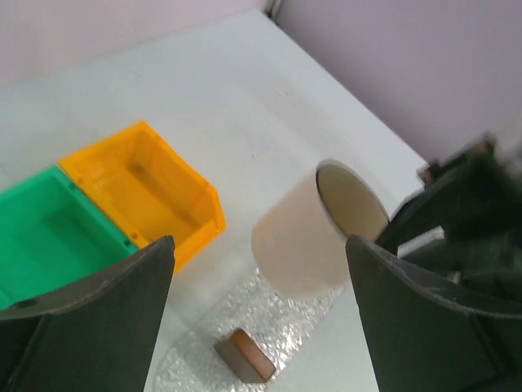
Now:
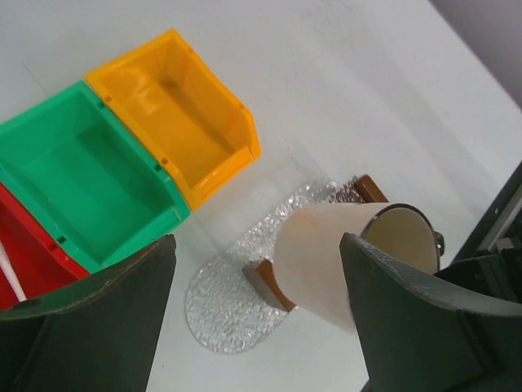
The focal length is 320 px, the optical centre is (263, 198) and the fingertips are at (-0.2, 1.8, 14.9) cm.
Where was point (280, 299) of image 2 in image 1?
[256, 369]
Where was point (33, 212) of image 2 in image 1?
out of view
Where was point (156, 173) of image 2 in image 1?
[125, 248]
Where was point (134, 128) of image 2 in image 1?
[105, 206]
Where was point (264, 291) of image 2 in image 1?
[238, 368]
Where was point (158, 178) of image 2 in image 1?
[127, 253]
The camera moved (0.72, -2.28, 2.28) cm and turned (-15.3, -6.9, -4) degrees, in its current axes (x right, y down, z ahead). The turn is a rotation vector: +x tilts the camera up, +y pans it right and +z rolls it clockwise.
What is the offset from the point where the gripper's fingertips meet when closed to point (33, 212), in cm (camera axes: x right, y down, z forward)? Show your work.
Same point in image 1: out of view, so can't triangulate
Depth ≈ 29.7 cm
Right of the camera ≈ -21.7 cm
Down from the camera ≈ 1.3 cm
Offset = (right, down, depth) - fingertips = (-21.7, 1.3, 29.7) - (-0.2, 1.8, 14.9) = (-21.5, -0.5, 14.8) cm
Is that point where the fingertips would close? no
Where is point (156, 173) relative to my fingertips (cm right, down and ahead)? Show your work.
Same point in image 1: (125, 248)
Lens distortion: small
With the camera's turn undone = (125, 248) rotated by (15.3, 6.9, 4) degrees = (169, 154)
Disparity in y = 154 - 173 = -19 px
Pixels from centre = 154 - 198 = -44 px
Depth = (focal length × move down - pixels from centre × move ahead) / disparity = (320 × (-2.28) - (-44) × 2.28) / (-19) = (-729.6 - (-100.32)) / (-19) = -629.28 / (-19) = 33.1 cm
Right of the camera = (x - centre x) × depth / focal length = (156 - 263) × 33.1 / 320 = -11.1 cm
Down from the camera = (y - centre y) × depth / focal length = (173 - 198) × 33.1 / 320 = -2.6 cm
Offset = (right, down, depth) - fingertips = (-11.1, -2.6, 33.1) - (-0.2, 1.8, 14.9) = (-10.9, -4.4, 18.2) cm
Is that point where the fingertips would close? no
